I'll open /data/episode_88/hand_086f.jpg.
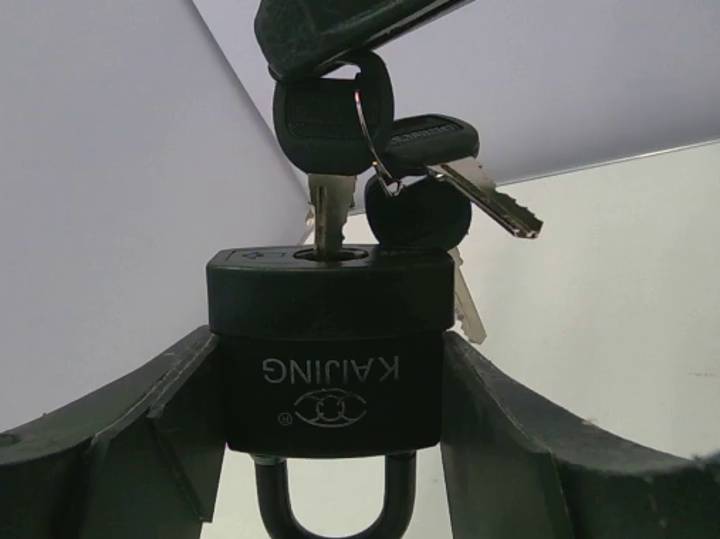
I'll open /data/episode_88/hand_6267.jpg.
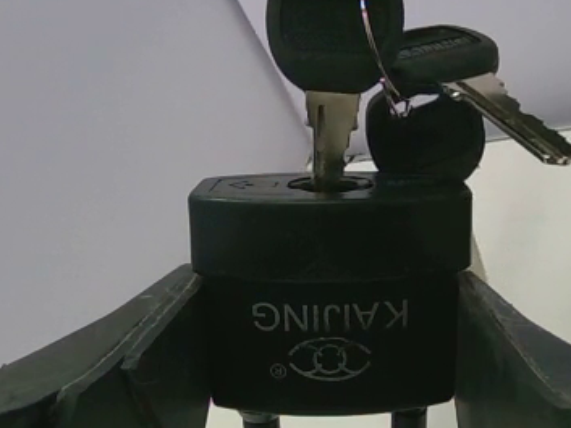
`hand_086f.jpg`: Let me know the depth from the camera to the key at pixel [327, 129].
around 0.120 m
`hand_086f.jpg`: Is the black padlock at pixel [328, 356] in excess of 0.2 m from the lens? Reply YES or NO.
NO
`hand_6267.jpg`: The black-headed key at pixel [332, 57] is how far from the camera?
around 0.122 m
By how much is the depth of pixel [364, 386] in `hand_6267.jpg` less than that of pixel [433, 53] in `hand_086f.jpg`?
0.547 m
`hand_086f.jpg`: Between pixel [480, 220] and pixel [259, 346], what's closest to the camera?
pixel [259, 346]
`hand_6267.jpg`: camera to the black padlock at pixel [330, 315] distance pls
around 0.123 m
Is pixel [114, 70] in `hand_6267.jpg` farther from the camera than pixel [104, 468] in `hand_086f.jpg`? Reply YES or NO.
YES
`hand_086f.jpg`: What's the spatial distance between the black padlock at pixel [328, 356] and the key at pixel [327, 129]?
around 0.049 m
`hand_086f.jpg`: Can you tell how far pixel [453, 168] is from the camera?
around 0.142 m
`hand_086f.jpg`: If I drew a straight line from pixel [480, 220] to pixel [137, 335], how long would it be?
around 0.407 m
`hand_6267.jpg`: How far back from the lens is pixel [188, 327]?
around 0.122 m
